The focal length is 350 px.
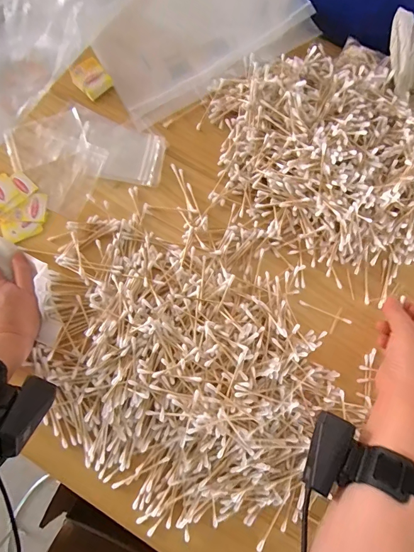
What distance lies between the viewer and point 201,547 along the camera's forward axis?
15.80 inches

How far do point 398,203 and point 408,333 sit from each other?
0.17m

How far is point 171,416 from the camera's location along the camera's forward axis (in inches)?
16.00

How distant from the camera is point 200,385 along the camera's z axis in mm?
401

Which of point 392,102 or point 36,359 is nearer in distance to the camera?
point 36,359

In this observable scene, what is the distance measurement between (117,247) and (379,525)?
1.276ft

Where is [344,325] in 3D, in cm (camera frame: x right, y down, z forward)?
(18.0, 6.5, 46.5)

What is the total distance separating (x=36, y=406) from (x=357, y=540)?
30.4cm

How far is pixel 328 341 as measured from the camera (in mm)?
466

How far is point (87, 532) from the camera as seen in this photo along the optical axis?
22.13 inches

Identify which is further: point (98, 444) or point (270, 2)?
point (270, 2)

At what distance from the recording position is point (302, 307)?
1.531 feet

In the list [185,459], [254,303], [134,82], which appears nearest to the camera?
[185,459]

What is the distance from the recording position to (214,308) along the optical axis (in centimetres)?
43.0

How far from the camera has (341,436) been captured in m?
0.33

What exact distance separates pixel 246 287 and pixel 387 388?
0.631ft

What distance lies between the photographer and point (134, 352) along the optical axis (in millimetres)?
408

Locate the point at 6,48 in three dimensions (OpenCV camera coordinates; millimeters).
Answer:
(-513, -582, 908)

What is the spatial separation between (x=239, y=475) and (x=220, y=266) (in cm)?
24.7

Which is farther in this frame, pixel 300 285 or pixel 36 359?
pixel 300 285

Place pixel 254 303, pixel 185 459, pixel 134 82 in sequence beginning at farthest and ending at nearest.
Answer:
1. pixel 134 82
2. pixel 254 303
3. pixel 185 459

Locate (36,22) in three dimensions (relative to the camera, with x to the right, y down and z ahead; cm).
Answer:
(-41.4, -61.8, 86.4)

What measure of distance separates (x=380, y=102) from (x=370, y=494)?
44.7cm
